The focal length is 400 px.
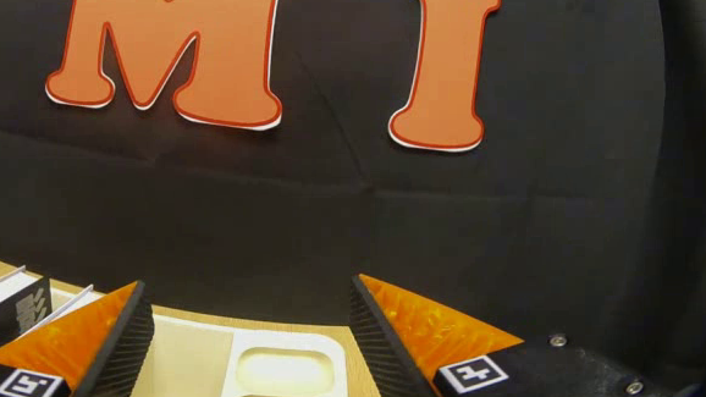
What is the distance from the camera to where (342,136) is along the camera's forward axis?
20.47 inches

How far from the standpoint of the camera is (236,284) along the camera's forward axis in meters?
0.60

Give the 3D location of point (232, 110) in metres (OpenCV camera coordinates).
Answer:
(-0.154, -0.128, 0.478)

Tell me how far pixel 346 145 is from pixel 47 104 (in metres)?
0.45

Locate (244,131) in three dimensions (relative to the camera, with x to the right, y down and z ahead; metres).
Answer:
(-0.142, -0.100, 0.494)

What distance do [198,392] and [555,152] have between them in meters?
0.63

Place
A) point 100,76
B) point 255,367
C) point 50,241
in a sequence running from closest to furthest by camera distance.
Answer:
point 255,367 < point 100,76 < point 50,241

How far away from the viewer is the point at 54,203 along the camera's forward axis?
0.50 m

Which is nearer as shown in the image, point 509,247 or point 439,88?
point 439,88

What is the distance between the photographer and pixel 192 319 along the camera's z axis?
584mm

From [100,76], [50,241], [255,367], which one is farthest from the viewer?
[50,241]

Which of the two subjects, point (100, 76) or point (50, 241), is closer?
point (100, 76)

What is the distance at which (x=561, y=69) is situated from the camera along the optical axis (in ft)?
1.84

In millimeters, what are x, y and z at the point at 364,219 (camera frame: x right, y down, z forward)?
(18, 35, 577)

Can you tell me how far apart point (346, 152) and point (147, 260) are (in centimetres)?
36.6

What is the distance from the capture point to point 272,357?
324 millimetres

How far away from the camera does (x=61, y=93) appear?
426 millimetres

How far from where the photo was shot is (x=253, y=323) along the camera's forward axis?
62.2cm

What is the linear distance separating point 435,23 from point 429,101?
0.12m

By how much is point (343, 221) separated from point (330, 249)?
0.183 ft

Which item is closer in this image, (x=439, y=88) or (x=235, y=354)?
(x=235, y=354)

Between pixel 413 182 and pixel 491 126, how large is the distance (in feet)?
0.50

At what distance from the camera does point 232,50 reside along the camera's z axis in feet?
1.46
